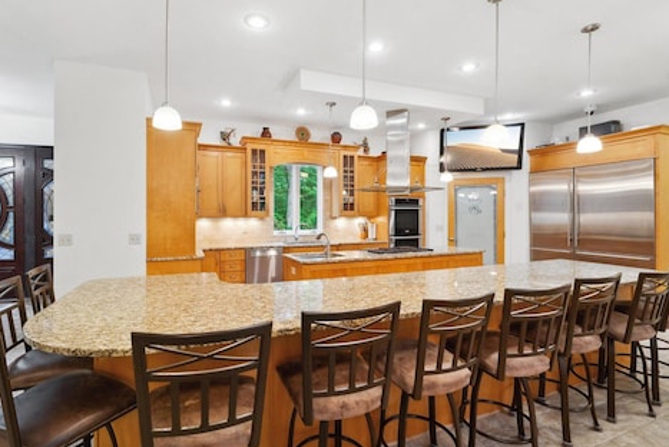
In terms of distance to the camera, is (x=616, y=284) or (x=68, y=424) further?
(x=616, y=284)

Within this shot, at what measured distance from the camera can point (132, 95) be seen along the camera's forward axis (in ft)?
11.1

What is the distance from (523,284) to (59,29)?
409cm

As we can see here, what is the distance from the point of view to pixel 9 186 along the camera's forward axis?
4.88 metres

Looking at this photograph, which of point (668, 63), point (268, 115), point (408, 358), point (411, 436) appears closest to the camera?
point (408, 358)

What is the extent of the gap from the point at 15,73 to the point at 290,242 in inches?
157

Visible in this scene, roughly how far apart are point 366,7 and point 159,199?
2.78m

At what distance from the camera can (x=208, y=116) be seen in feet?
17.0

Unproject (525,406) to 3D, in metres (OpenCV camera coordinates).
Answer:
(1.30, 1.27, 2.66)

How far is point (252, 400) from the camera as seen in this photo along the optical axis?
4.48 feet

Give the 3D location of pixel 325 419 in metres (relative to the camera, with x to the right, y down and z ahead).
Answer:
(-0.05, 0.78, 1.42)

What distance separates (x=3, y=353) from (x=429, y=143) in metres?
6.16

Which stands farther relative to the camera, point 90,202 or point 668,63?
point 668,63

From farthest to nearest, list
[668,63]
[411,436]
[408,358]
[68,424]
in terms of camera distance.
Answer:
[668,63] > [411,436] > [408,358] > [68,424]

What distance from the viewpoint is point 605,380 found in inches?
119

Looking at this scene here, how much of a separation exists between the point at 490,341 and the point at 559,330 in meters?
0.34

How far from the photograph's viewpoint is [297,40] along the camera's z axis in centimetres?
302

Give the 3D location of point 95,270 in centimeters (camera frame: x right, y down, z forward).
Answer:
(-244, 47, 326)

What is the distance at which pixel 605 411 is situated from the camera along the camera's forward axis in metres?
2.67

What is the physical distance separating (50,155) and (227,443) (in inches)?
236

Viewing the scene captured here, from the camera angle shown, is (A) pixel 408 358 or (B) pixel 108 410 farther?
(A) pixel 408 358

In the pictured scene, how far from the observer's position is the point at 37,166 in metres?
4.99

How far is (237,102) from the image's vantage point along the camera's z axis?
4.58 m
